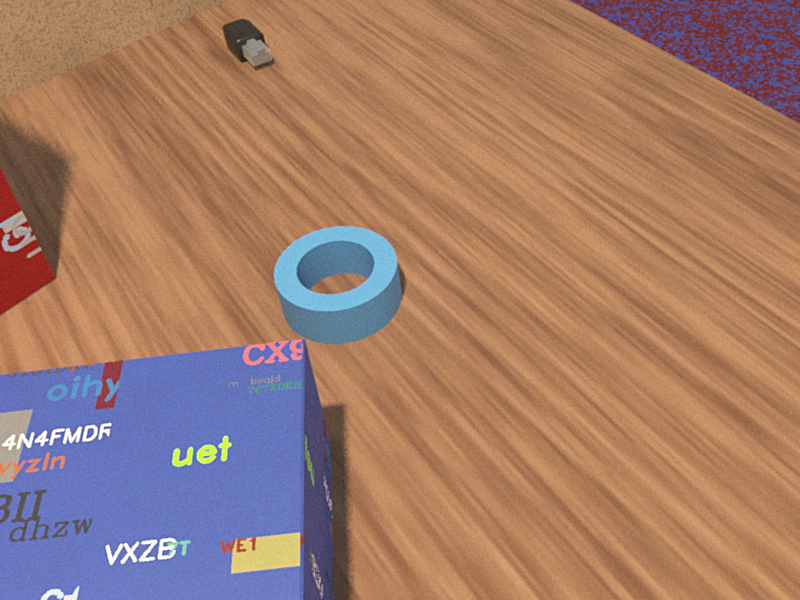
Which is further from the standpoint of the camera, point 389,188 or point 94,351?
point 389,188

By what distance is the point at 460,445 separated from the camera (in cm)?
32.0

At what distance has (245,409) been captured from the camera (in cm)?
26.7

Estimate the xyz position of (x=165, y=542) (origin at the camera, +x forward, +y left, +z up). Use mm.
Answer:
(237, 62, -64)

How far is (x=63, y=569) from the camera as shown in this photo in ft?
0.77

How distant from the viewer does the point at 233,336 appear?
369 millimetres

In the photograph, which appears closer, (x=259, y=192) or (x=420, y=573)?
(x=420, y=573)

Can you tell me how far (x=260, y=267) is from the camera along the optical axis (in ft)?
1.30

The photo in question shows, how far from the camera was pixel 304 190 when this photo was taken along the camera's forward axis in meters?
0.43

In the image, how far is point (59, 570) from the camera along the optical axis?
234 millimetres

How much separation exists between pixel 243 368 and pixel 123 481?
49 mm

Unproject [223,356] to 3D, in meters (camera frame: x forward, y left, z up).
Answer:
(0.283, 0.056, -0.018)

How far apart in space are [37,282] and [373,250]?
15.3cm

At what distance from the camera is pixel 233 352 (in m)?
0.28

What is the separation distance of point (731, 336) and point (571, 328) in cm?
6.0

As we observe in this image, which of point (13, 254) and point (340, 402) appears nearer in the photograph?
point (340, 402)

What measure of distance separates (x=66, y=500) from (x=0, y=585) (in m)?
0.03

